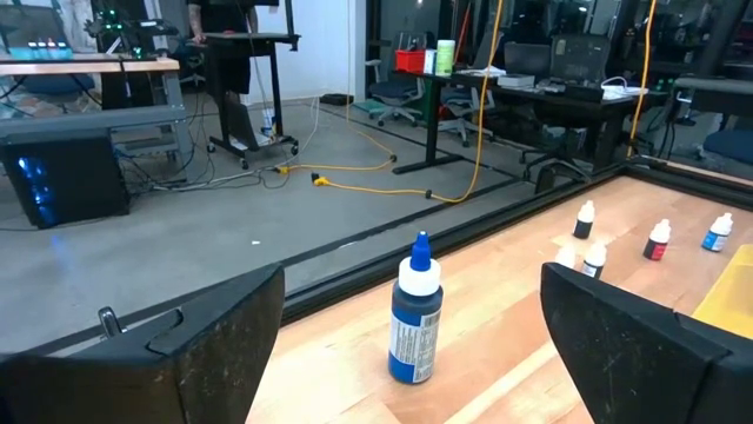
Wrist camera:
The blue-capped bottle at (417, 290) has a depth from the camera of 244mm.
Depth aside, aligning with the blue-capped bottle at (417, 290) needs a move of 13mm to the right and 73mm down.
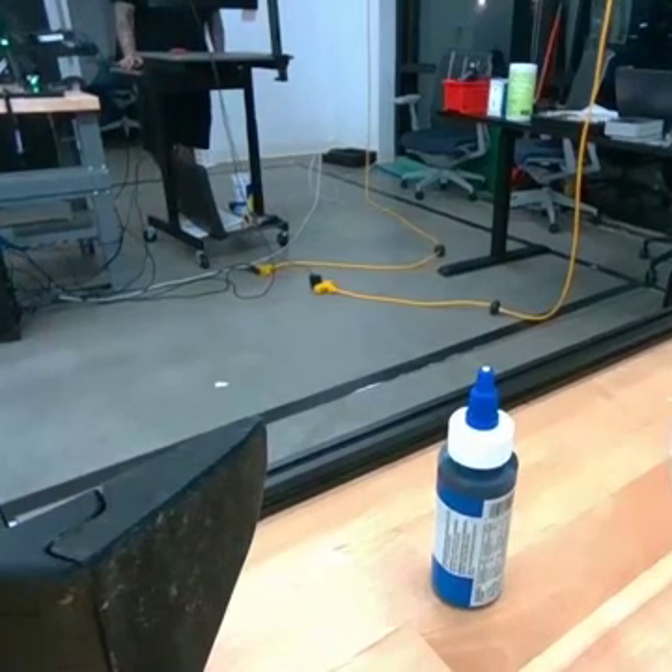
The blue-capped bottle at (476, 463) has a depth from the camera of 244mm.
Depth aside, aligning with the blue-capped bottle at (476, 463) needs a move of 13mm to the right and 74mm down.
